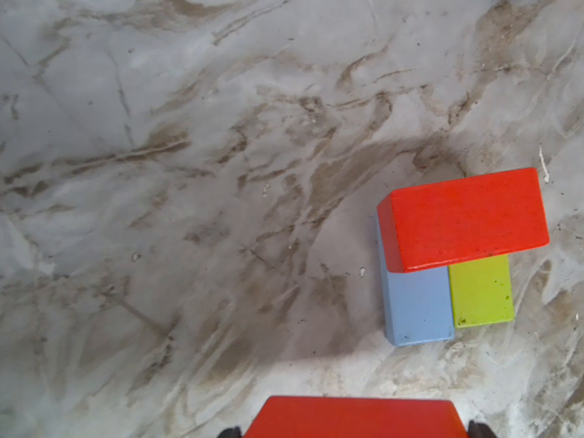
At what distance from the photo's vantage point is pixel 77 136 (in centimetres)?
18.3

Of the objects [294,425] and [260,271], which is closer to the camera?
[294,425]

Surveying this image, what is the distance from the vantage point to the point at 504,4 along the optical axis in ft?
0.584

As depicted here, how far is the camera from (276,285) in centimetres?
16.7

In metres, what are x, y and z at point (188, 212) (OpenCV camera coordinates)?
(-0.046, -0.002, 0.175)

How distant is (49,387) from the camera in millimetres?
169

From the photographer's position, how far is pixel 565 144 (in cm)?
16.5

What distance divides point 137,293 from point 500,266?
0.167m

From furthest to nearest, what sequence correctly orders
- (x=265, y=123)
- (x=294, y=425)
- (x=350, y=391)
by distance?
1. (x=265, y=123)
2. (x=350, y=391)
3. (x=294, y=425)

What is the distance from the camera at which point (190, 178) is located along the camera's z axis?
0.579 ft

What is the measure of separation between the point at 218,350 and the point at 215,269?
3.5 cm

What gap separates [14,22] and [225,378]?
17.7 centimetres

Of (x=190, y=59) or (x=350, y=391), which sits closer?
(x=350, y=391)

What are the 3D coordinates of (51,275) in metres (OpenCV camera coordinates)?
(-0.103, 0.024, 0.175)

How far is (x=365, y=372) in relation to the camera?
158mm

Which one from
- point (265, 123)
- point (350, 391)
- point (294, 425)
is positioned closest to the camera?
point (294, 425)

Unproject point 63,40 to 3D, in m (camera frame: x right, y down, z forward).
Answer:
(-0.100, -0.074, 0.189)

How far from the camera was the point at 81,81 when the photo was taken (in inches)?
7.32

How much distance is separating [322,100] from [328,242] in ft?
0.216

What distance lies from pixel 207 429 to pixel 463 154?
0.573ft

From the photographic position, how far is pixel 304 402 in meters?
0.102

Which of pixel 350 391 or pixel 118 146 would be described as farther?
pixel 118 146

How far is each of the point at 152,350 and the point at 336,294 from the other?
0.086 metres
